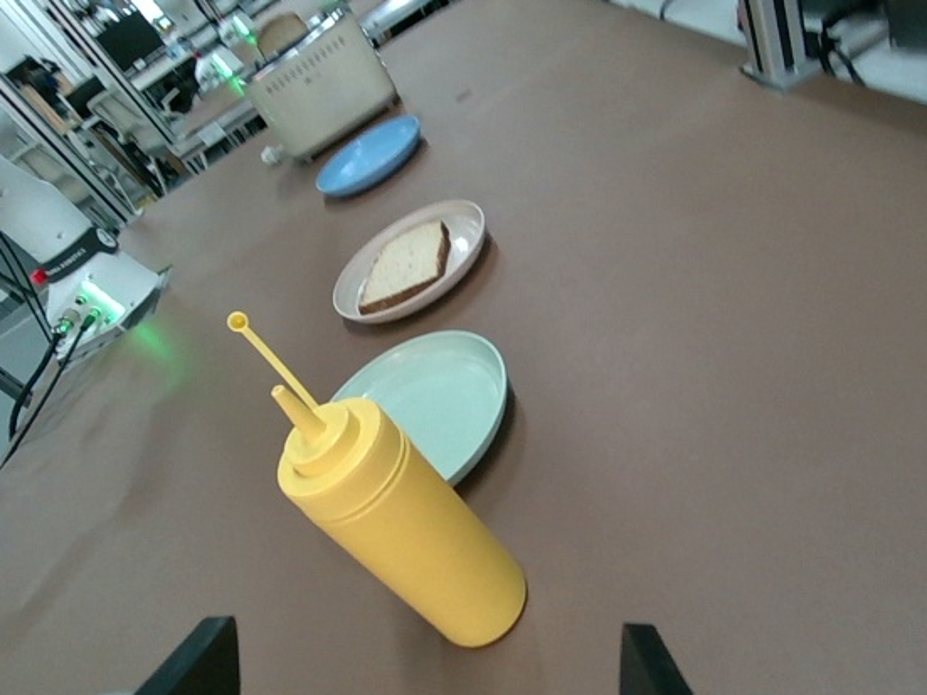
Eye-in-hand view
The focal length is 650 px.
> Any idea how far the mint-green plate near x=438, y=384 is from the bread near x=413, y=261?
21.9 centimeters.
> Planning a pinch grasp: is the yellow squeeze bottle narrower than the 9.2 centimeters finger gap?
Yep.
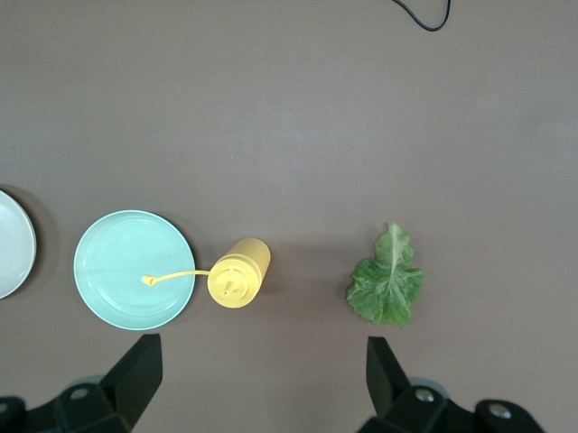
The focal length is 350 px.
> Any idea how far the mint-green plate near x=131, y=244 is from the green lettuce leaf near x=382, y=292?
41.8 centimeters.
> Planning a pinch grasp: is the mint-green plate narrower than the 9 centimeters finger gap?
Nope.
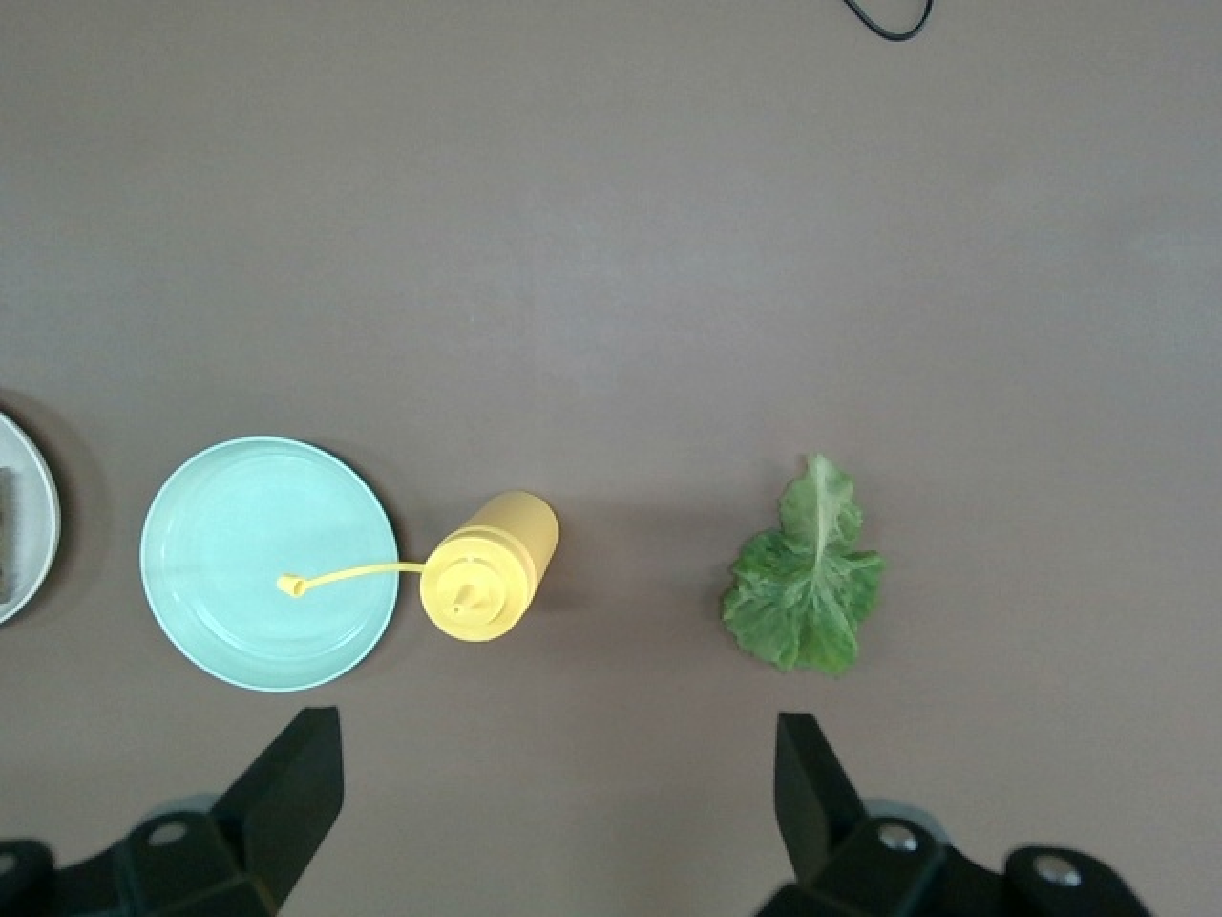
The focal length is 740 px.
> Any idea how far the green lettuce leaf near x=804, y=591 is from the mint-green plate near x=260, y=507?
42.3 centimeters.
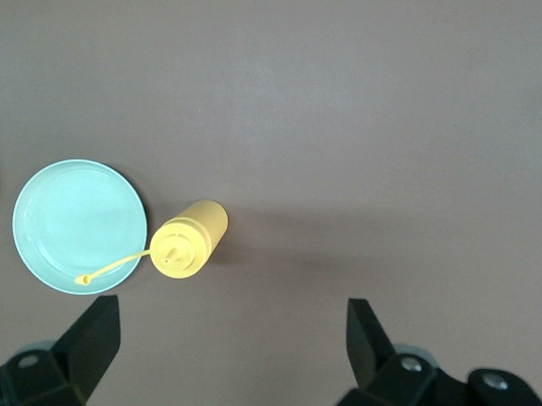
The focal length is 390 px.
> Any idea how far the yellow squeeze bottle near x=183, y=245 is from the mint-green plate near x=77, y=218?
26.0 centimeters.
